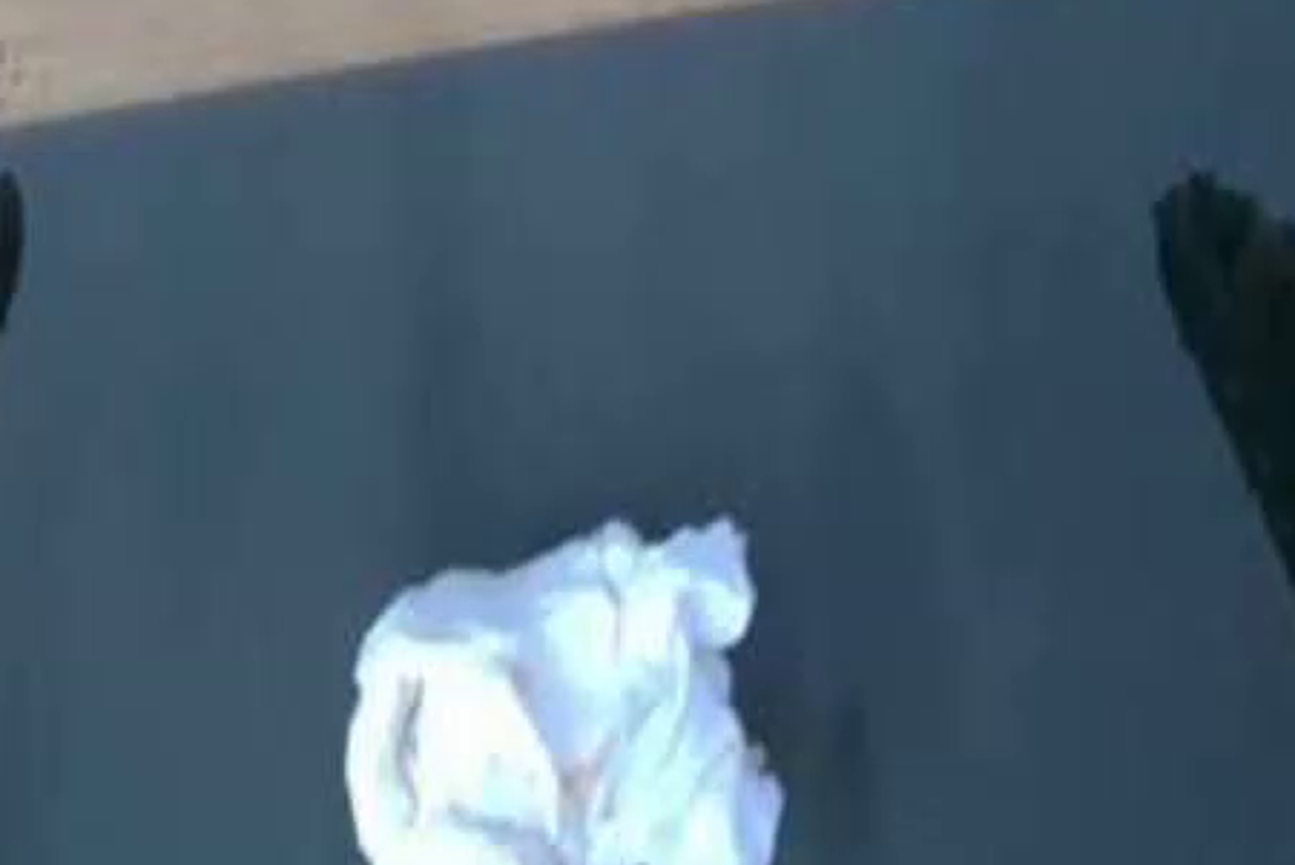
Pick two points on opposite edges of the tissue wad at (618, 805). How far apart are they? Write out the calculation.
True span ≈ 4.8 cm
Edges: (351, 813), (782, 801)
Span in the image = sqrt((782 - 351)^2 + (813 - 801)^2) = 431 px
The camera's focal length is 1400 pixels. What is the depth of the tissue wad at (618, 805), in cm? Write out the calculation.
Distance = focal length * true span / span in the image = 1400 * 4.8 / 431 = 15.6 cm
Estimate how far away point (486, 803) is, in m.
0.152
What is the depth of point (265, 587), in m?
0.181
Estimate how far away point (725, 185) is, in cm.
19.7
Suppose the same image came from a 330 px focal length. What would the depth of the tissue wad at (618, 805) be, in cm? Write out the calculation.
Distance = focal length * true span / span in the image = 330 * 4.8 / 431 = 3.7 cm
